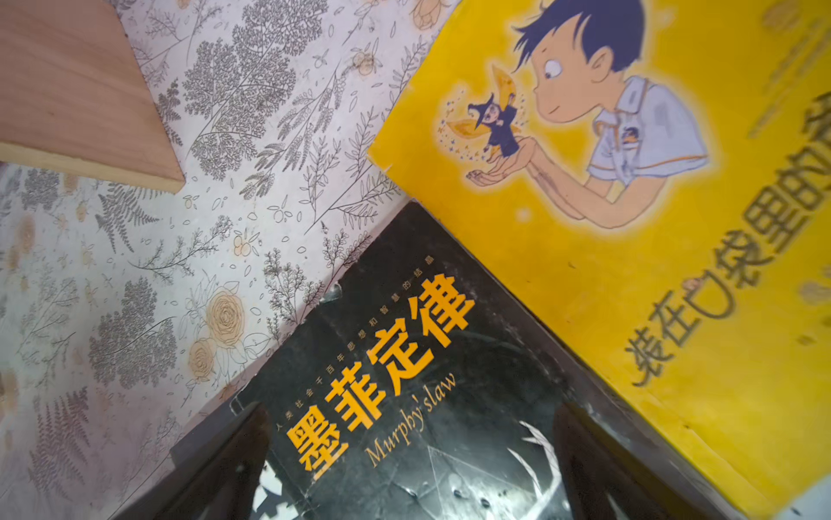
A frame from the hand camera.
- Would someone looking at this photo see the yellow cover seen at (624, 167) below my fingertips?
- No.
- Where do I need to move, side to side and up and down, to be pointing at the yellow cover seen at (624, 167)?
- Shift it 8.8 cm to the right and 6.4 cm up.
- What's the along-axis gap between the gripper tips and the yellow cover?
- Approx. 6.2 cm.
